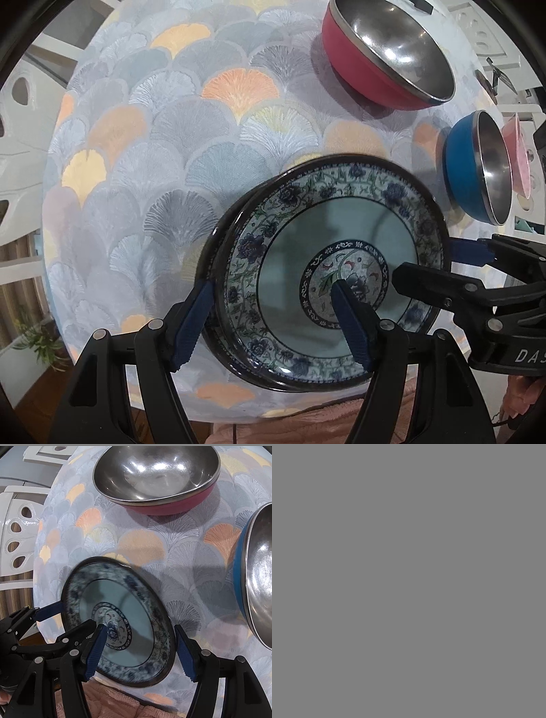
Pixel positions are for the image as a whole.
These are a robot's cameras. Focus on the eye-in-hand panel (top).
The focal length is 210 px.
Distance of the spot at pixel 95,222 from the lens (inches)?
4.1

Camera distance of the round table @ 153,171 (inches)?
4.2

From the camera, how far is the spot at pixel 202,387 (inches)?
5.0

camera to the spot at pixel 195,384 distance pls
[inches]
4.9

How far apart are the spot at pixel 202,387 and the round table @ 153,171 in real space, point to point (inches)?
6.4

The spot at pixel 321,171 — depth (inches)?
4.4

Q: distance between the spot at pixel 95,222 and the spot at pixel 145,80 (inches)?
4.1

